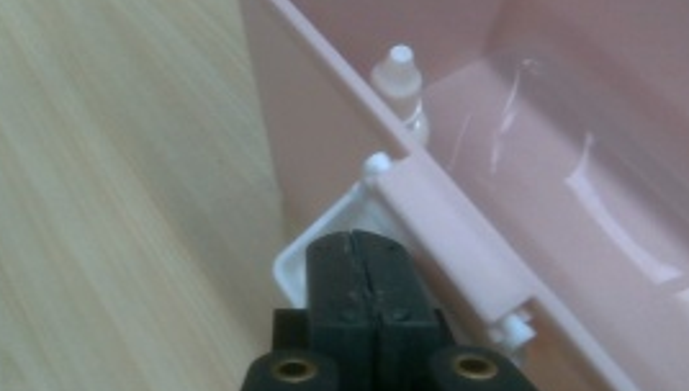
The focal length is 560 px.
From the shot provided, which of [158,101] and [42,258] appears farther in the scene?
[158,101]

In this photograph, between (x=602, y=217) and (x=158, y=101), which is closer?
(x=602, y=217)

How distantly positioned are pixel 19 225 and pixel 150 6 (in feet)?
0.44

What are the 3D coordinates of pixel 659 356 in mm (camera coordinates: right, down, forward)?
(114, 59, 209)

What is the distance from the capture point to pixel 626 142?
253 mm

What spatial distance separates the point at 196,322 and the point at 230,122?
9.7 cm

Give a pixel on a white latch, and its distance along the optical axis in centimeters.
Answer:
[291,279], 9.7 centimeters

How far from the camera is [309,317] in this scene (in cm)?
7.6

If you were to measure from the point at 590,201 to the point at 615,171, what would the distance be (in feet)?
0.06

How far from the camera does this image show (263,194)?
0.793 ft

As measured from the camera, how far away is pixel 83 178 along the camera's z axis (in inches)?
9.66

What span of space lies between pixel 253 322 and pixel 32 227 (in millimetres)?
109

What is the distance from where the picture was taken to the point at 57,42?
28.5 cm

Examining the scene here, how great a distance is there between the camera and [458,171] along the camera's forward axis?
0.811 ft

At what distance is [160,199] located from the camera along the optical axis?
0.790ft

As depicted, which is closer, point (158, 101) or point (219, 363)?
point (219, 363)

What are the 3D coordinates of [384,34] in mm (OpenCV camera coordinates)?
(15, -64, 231)

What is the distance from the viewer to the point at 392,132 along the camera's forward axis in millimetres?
84
